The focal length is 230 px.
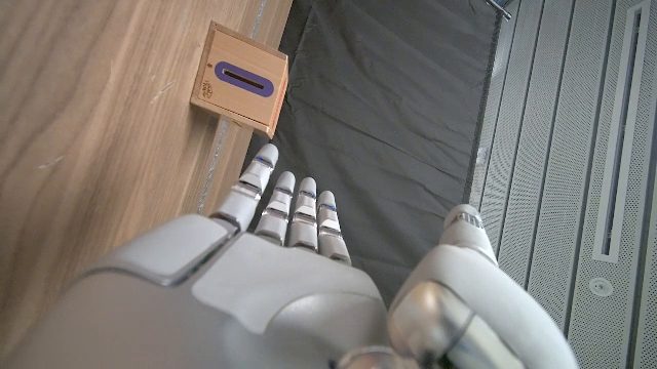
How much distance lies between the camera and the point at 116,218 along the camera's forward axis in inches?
7.71

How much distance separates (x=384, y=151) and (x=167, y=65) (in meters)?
0.70

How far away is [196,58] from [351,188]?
1.907 feet

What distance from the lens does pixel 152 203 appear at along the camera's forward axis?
0.799 ft

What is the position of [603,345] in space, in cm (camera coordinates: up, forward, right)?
(-66.9, 107.7, 127.4)

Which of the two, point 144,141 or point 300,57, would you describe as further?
point 300,57

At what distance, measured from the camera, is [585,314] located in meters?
1.14

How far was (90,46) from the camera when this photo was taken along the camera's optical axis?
0.13 m

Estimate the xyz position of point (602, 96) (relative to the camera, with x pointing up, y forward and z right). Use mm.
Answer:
(503, 1295, 1528)

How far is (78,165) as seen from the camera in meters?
0.15

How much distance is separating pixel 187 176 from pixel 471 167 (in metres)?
1.01

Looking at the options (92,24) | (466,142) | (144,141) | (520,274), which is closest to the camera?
(92,24)

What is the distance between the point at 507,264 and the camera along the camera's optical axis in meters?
1.50

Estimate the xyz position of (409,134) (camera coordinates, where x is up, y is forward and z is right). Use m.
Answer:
(0.201, 0.858, 0.287)

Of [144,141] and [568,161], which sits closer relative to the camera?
[144,141]

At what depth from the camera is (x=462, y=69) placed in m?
0.95

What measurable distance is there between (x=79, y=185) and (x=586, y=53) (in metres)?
2.29

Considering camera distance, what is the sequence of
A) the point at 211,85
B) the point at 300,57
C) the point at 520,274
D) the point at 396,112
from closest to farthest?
the point at 211,85
the point at 300,57
the point at 396,112
the point at 520,274

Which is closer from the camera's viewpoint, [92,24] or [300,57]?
[92,24]

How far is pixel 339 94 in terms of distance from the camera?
775mm

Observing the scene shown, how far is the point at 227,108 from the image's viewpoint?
262 mm

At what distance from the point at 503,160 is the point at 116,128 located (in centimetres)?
212.2

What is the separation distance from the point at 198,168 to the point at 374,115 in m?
0.63
